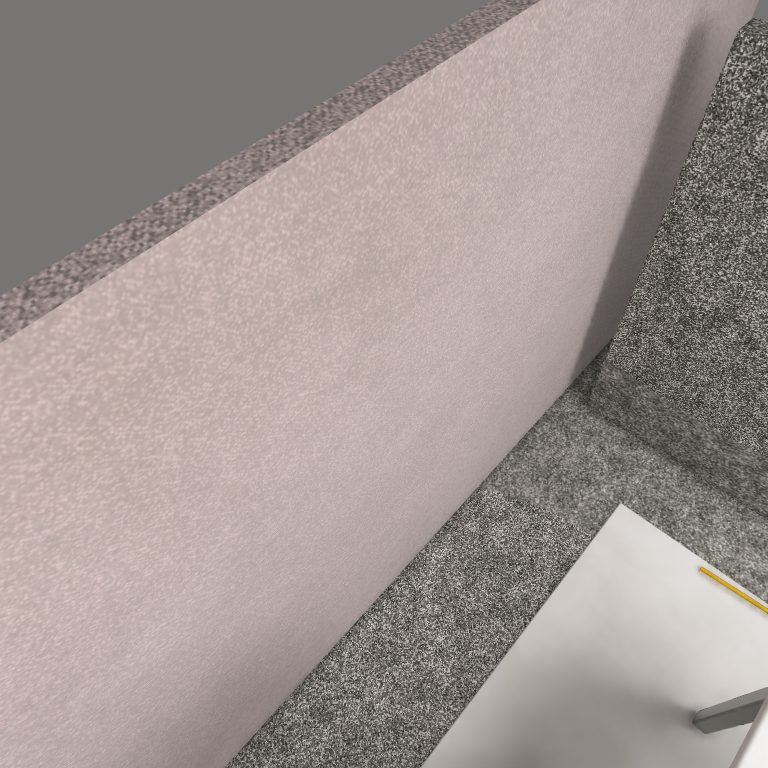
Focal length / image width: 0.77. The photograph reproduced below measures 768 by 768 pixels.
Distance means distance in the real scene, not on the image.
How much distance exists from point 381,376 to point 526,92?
0.673 m

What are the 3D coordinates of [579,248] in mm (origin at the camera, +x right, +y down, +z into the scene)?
(653, -453, 2001)

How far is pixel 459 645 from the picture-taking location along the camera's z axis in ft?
7.917

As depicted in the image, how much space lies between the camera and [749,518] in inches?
104.37

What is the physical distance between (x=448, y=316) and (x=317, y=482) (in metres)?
0.528

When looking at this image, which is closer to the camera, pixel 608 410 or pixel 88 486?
pixel 88 486

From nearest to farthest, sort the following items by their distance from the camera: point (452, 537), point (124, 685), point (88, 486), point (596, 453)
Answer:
point (88, 486) → point (124, 685) → point (452, 537) → point (596, 453)

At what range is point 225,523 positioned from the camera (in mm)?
1245

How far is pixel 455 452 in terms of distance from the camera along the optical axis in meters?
2.222

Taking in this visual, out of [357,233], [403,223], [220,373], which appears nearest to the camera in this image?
[220,373]

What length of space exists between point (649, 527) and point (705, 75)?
1783 mm

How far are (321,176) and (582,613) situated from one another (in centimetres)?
218.5

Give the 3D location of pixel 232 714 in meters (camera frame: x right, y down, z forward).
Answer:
(-0.493, 1.077, 1.951)

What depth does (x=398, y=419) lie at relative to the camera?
1.637m

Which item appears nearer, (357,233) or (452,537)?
(357,233)

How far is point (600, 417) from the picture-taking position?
2.989 meters

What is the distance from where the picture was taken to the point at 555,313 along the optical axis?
220.7 centimetres

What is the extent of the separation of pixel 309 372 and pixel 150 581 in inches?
19.87

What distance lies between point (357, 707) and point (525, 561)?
90.6 centimetres

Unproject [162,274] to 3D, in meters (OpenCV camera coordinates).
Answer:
(-0.287, -0.142, 0.776)

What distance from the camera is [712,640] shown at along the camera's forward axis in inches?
92.95

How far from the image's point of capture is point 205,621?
142.7 cm

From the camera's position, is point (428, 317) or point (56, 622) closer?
point (56, 622)
